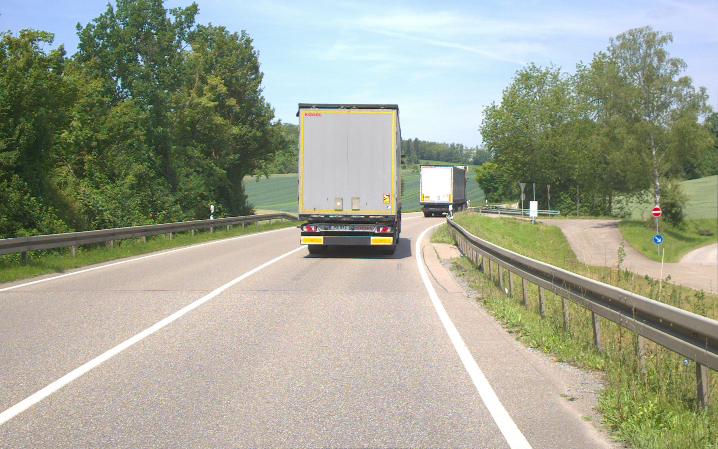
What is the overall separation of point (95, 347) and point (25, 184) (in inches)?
914

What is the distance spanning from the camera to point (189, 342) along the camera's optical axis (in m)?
13.8

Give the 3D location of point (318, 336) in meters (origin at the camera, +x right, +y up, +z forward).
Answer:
(-0.43, -1.30, 14.42)

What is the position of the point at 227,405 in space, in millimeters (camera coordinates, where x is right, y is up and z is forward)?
(-961, -1377, 9581)

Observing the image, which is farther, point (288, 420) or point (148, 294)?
point (148, 294)

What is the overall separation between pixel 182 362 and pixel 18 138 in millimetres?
25138

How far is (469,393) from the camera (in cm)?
1020

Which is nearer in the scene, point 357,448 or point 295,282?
point 357,448

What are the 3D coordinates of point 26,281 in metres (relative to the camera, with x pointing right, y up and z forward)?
(-6.15, -1.14, 23.87)

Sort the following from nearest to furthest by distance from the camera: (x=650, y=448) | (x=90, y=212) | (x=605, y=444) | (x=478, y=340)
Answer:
1. (x=650, y=448)
2. (x=605, y=444)
3. (x=478, y=340)
4. (x=90, y=212)

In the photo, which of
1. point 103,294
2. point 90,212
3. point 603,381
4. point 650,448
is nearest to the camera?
point 650,448

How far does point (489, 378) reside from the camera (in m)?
11.1

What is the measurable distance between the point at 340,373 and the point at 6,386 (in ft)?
9.31

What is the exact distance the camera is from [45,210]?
3611 centimetres

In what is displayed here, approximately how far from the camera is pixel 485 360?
12.3 meters

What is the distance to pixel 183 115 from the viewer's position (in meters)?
66.5

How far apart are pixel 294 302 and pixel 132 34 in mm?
39957

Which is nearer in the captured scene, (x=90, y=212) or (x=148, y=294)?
(x=148, y=294)

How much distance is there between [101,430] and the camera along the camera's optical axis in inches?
338

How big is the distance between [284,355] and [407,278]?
1228 centimetres

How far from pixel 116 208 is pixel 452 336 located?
32.9 m

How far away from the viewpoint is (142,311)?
691 inches

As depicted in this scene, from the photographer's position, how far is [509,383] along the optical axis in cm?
1080
